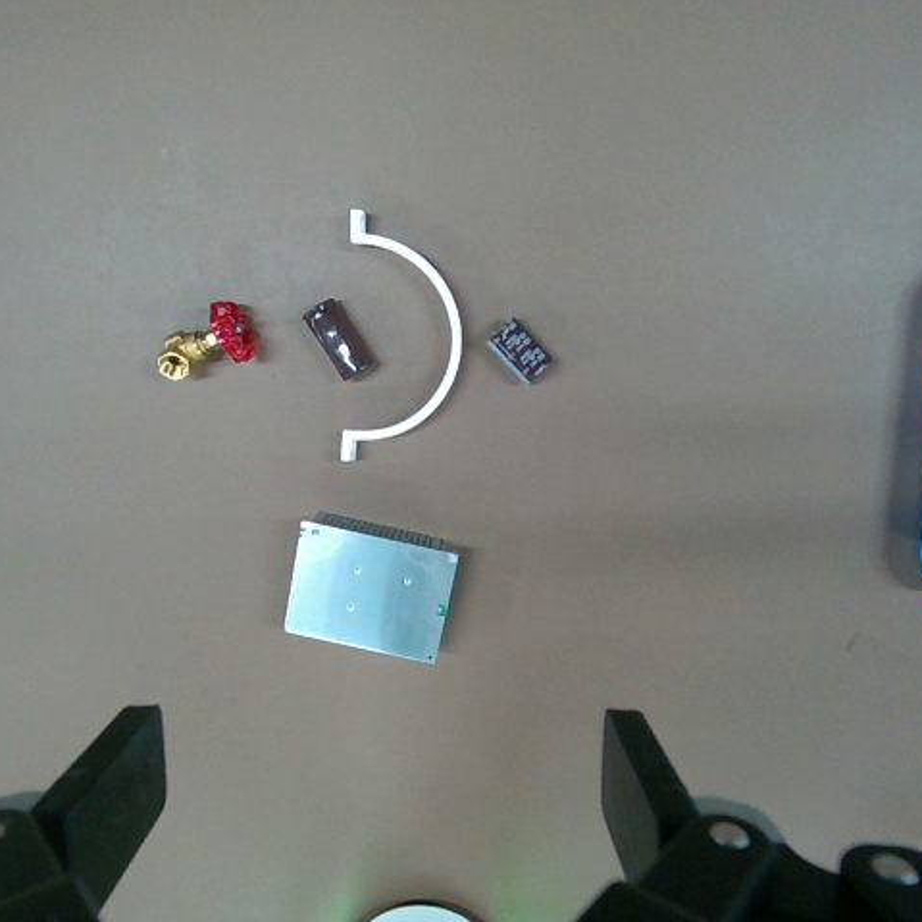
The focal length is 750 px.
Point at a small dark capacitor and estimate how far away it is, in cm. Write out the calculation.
Pixel: (339, 339)
Edge pixels: (318, 305), (363, 374)
Size in the image = √((363 - 318)² + (374 - 305)²) = 82 px
True size ≈ 6.4 cm
Distance = focal length · true size / size in the image = 750 · 6.4 / 82 = 58.5 cm
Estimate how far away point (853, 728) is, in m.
0.645
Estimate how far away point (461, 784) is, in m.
0.677
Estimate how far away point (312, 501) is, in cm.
63.9
